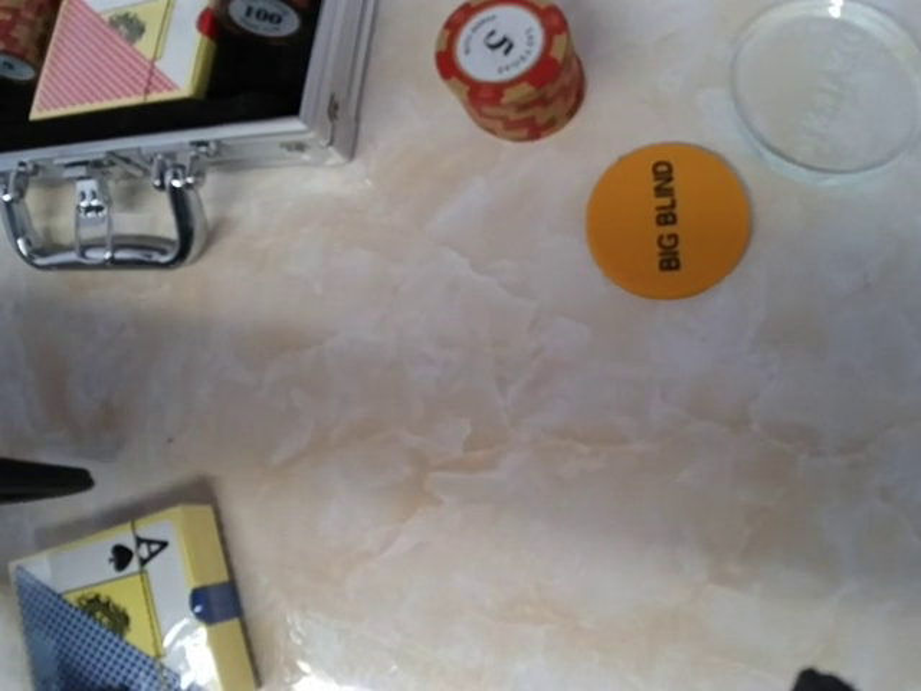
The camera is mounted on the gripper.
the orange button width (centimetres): 4.9
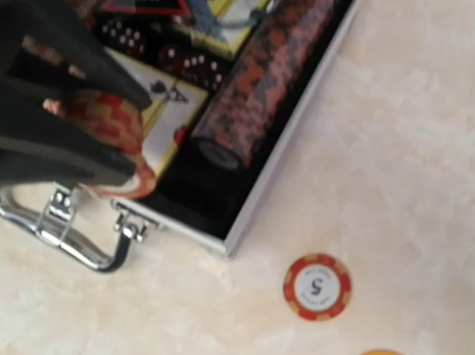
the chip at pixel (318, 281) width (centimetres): 3.9
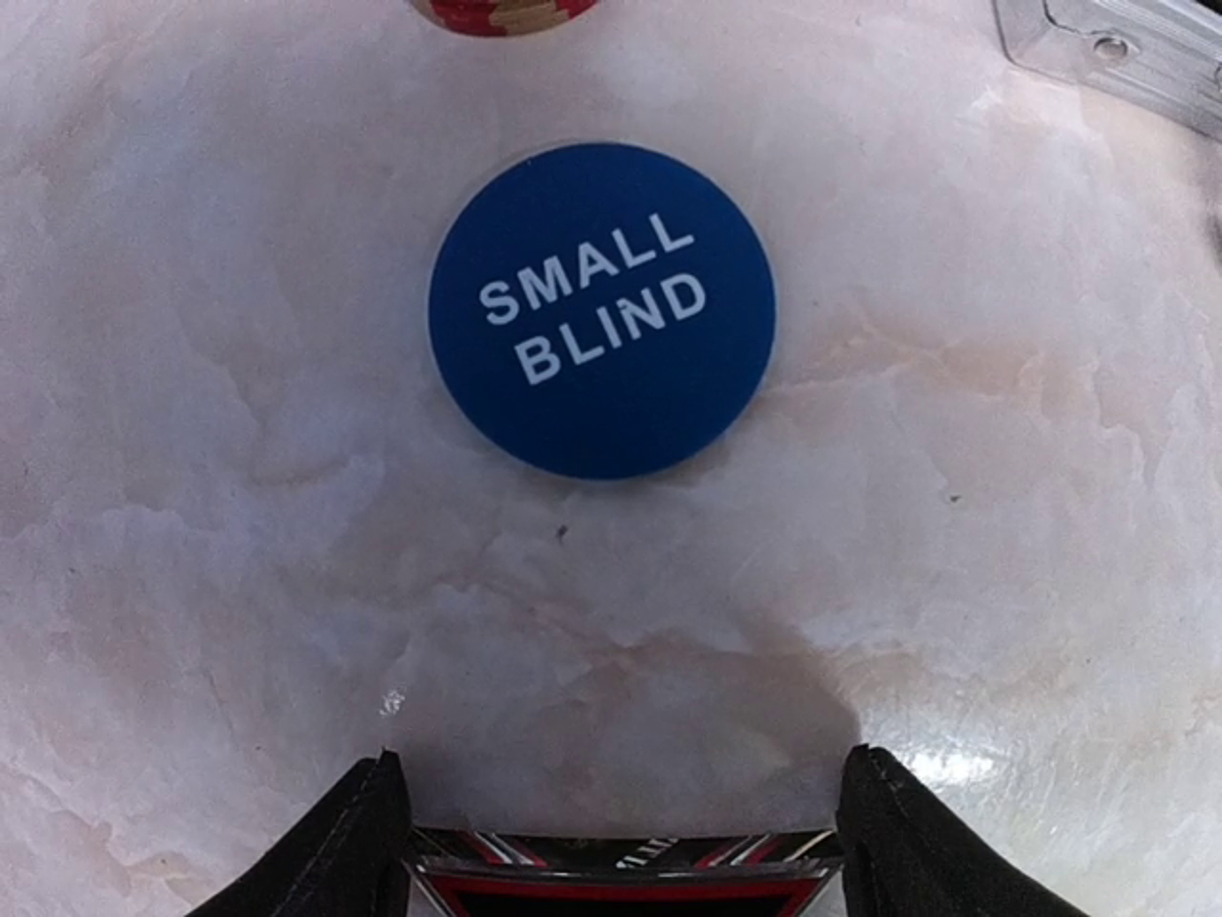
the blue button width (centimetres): 4.9
